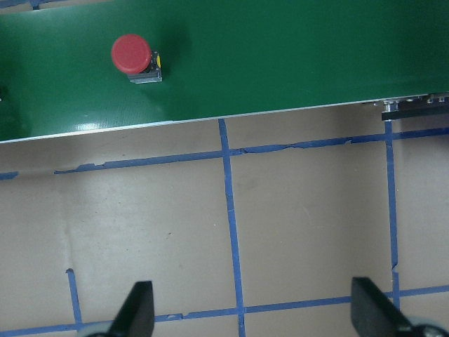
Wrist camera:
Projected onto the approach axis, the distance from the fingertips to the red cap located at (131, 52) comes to 187mm.
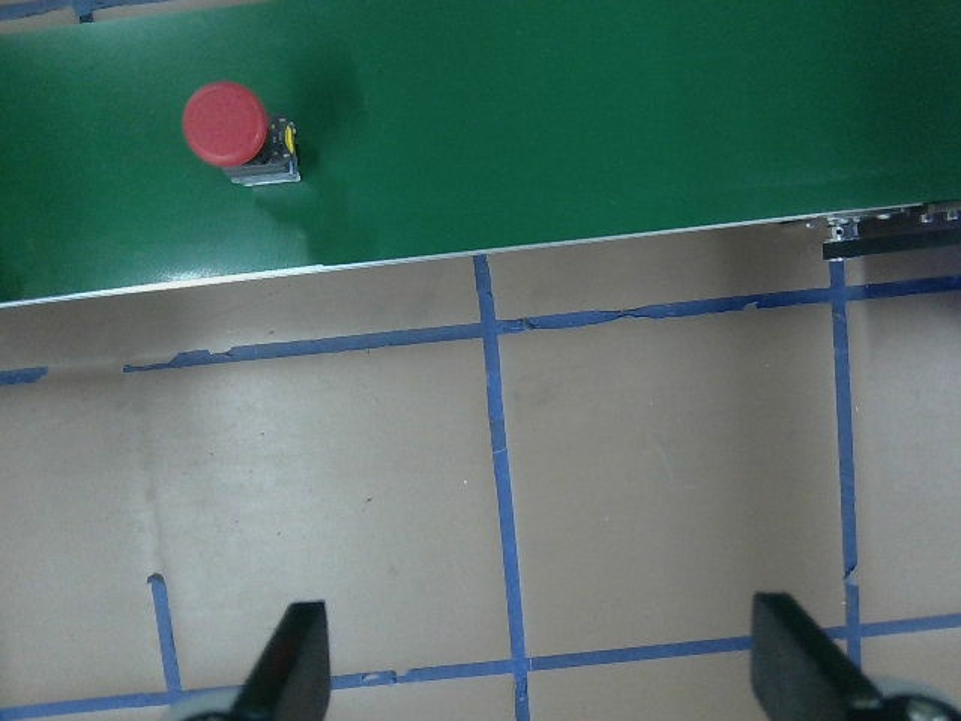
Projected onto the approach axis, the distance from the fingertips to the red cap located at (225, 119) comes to 193mm.
